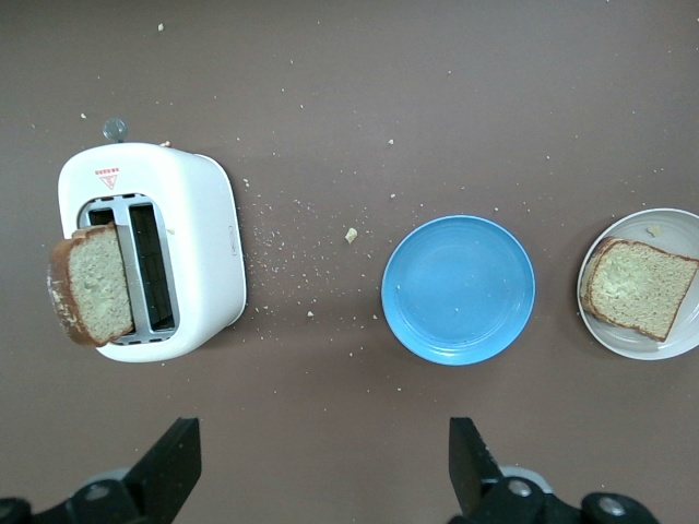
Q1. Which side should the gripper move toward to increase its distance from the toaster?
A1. right

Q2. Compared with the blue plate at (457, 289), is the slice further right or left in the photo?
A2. left

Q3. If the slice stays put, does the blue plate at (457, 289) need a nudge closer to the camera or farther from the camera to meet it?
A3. closer

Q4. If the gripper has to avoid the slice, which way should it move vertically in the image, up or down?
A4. down

